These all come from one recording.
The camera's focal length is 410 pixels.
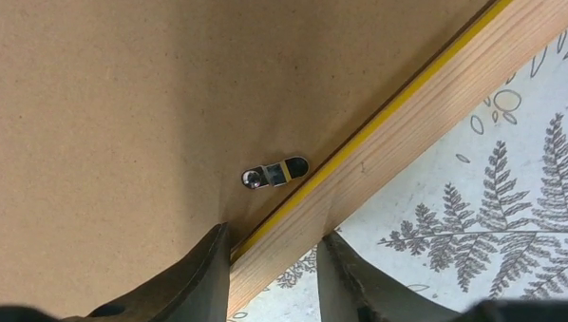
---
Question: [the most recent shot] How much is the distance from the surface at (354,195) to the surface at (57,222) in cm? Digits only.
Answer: 11.7

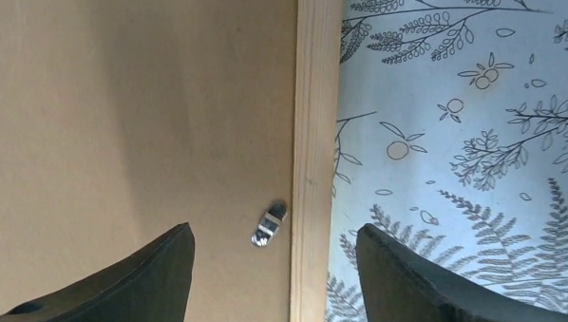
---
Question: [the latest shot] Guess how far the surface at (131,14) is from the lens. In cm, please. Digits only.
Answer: 15.9

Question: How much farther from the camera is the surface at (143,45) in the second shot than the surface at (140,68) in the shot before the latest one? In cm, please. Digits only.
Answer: 3.0

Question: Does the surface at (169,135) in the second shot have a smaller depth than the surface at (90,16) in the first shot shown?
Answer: no

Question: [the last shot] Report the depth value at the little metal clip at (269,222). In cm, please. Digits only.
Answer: 17.8

